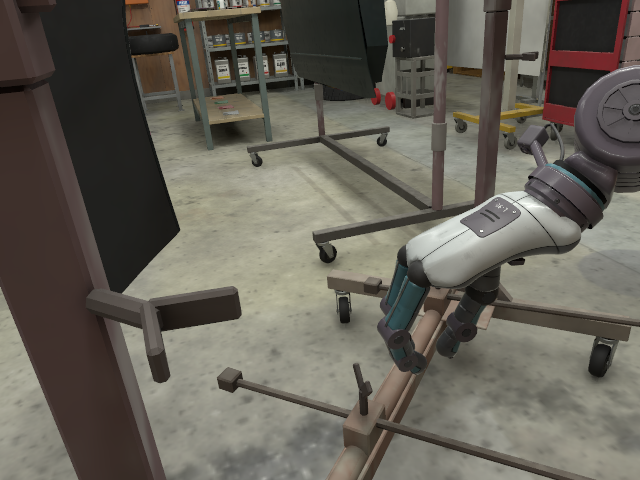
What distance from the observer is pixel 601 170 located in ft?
1.20

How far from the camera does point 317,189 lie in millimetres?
2353

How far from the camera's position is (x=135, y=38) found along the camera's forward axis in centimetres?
460.0

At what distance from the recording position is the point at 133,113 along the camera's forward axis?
688mm

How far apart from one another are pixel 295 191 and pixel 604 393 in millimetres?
1620

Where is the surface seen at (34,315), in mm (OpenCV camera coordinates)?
(-107, 28, 181)

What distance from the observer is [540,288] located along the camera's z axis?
4.559ft

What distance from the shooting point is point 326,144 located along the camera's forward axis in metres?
2.74

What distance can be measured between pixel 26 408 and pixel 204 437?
44.9cm

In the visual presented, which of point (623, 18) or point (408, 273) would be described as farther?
point (623, 18)

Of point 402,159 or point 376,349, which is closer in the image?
point 376,349

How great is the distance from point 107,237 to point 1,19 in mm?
561

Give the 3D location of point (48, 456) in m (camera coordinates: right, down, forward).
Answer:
(-0.543, 0.433, 0.967)

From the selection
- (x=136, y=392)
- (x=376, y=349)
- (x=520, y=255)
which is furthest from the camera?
(x=376, y=349)

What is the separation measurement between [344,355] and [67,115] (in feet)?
2.68

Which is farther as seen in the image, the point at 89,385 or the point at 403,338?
the point at 403,338

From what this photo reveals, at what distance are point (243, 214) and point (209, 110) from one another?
179.2cm

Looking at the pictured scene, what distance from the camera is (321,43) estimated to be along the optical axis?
2004mm

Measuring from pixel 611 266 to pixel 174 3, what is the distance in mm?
5288

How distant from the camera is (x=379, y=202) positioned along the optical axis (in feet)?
6.97

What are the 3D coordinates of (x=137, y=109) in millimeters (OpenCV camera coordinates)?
(-262, -187, 693)

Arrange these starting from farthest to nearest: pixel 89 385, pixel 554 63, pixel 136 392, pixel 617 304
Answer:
pixel 554 63
pixel 617 304
pixel 136 392
pixel 89 385

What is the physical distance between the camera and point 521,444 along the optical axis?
905mm
